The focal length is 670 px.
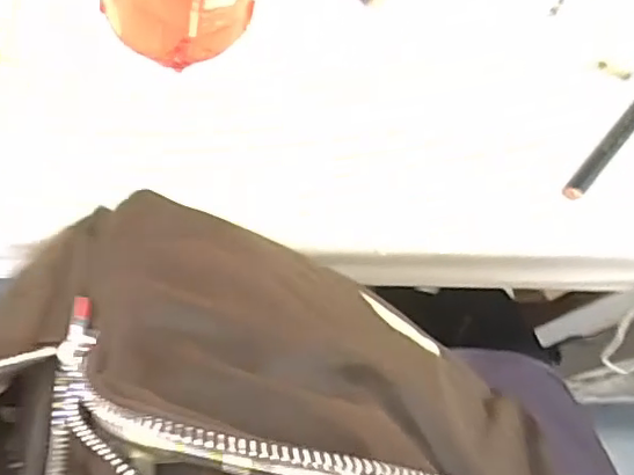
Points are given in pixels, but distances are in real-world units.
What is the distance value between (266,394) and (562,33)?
0.933 feet

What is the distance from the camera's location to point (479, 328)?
21.76 inches

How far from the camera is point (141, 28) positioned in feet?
1.031

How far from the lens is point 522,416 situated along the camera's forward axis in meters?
0.328

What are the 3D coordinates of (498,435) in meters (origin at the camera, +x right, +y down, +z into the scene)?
(0.072, 0.081, 0.301)

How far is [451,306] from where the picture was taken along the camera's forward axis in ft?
1.796

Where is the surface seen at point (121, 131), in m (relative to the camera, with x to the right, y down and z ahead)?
(-0.164, -0.088, 0.534)

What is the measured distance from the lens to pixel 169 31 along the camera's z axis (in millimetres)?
312

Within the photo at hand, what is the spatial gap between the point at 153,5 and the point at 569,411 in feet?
1.361

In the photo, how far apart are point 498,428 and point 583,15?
0.716 feet

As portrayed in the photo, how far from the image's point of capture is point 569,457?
515mm

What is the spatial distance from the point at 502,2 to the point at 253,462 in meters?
0.315

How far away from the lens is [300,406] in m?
0.182

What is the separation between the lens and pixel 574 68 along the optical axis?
380mm

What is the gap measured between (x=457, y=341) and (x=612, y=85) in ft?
0.798

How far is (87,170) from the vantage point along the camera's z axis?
1.770 ft

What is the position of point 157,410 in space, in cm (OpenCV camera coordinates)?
(-3.9, 4.2, 16.0)
